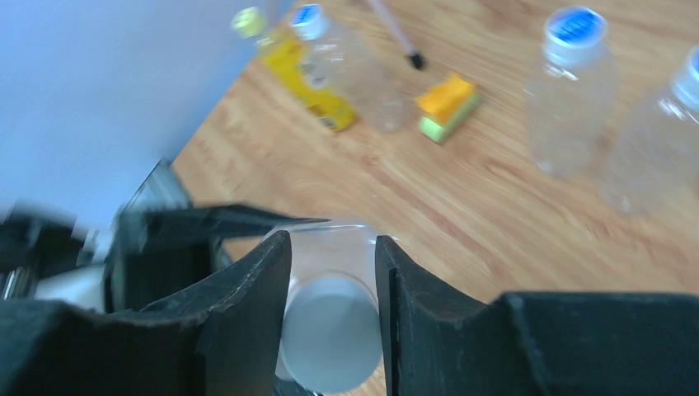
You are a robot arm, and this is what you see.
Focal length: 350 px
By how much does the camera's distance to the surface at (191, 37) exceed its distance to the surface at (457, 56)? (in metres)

0.173 m

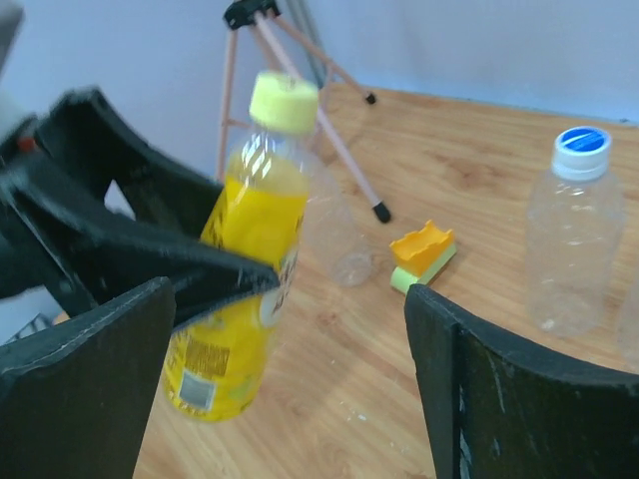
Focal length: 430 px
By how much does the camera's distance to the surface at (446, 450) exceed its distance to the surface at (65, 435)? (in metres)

0.022 m

